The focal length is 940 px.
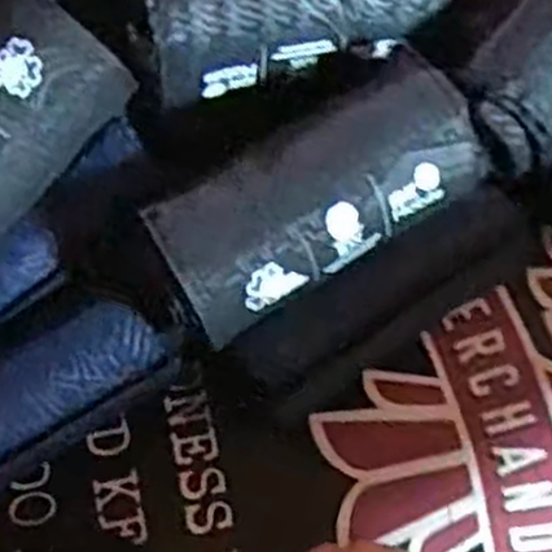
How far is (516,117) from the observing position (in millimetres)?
421

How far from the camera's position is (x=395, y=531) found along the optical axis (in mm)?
436

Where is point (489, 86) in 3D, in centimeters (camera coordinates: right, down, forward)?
(9.4, -8.2, 42.4)

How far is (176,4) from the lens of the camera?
1.405 feet

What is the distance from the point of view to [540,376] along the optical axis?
46.4cm

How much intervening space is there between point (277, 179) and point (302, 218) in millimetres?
22

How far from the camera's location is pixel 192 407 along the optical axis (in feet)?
1.533

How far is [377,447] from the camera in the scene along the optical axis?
455 mm

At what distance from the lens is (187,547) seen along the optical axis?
44.0cm

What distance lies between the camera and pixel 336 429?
458mm

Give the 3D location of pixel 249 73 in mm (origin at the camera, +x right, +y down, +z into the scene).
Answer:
(-11, -91, 452)

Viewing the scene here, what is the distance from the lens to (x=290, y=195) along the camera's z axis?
1.308ft

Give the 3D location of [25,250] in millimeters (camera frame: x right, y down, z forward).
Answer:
(-112, -10, 443)
